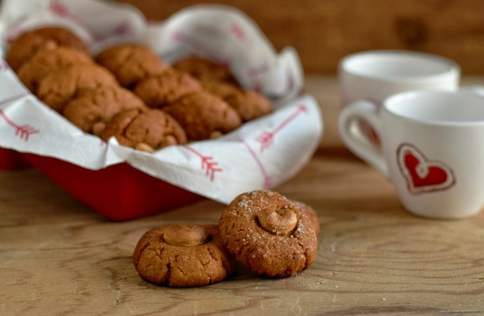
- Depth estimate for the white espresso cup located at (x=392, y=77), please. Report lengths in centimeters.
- 67.0 cm.
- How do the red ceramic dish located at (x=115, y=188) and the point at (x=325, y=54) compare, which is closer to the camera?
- The red ceramic dish located at (x=115, y=188).
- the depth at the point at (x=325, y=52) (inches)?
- 32.6 in.
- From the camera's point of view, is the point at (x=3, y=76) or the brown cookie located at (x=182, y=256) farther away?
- The point at (x=3, y=76).
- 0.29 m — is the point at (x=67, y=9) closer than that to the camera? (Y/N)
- N.
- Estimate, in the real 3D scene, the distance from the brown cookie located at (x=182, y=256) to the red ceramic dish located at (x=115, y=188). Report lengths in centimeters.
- 7.4 cm.
